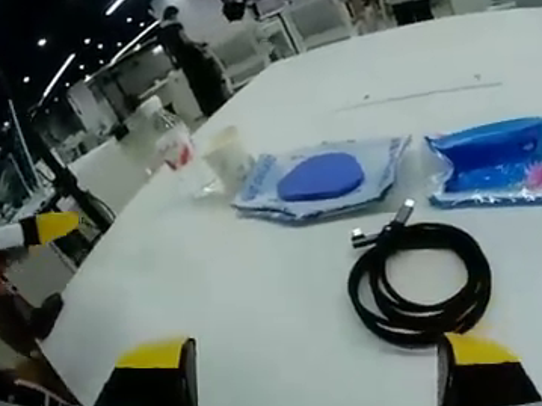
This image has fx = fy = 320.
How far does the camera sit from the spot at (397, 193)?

29.7 centimetres.

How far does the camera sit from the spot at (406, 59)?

58.1 centimetres.

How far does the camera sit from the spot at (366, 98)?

50.7 centimetres.

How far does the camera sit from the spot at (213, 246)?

38.4 centimetres.

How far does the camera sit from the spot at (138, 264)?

44.7 centimetres.

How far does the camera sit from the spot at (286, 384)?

20.4 centimetres.

